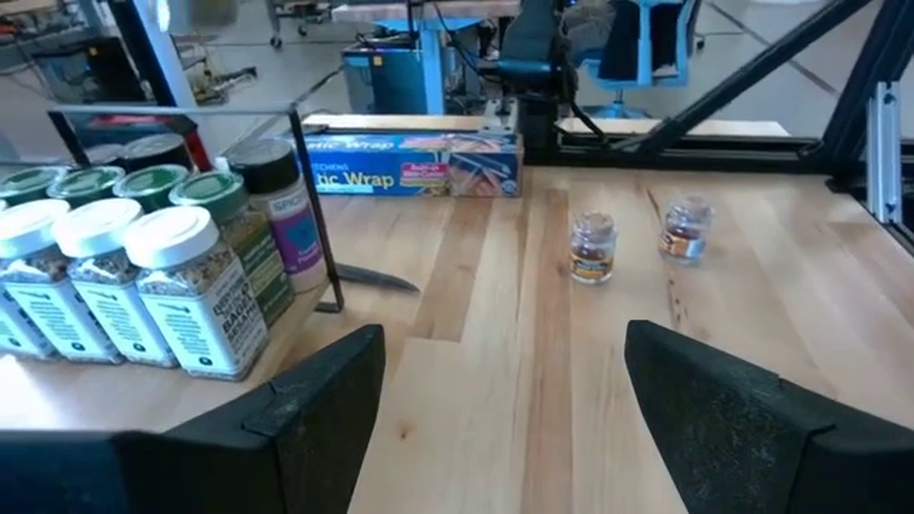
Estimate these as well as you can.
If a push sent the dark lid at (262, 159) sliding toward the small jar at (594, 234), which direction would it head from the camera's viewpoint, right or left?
right
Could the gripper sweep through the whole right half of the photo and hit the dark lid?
no
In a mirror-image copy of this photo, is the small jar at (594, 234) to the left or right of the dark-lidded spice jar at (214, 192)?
left
